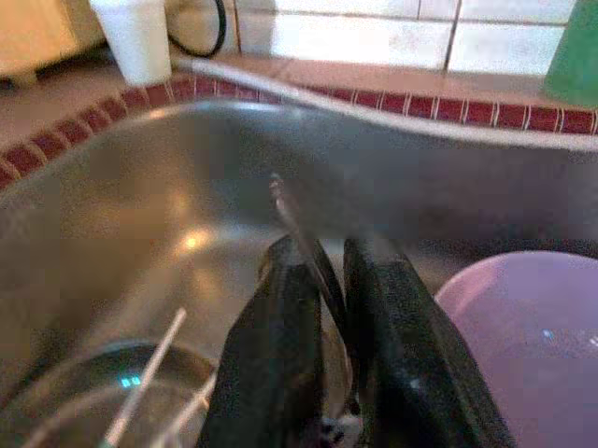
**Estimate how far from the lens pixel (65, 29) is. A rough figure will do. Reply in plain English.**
The depth of pixel (65, 29) is 29 cm.

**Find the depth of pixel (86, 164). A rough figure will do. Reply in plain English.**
Pixel (86, 164) has a depth from the camera of 25 cm.

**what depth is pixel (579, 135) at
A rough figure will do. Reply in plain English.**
Relative to the camera, pixel (579, 135) sits at a depth of 22 cm.

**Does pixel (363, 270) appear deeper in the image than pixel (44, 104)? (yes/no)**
no

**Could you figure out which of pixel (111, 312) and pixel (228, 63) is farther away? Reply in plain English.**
Between pixel (111, 312) and pixel (228, 63), the more distant from the lens is pixel (228, 63).

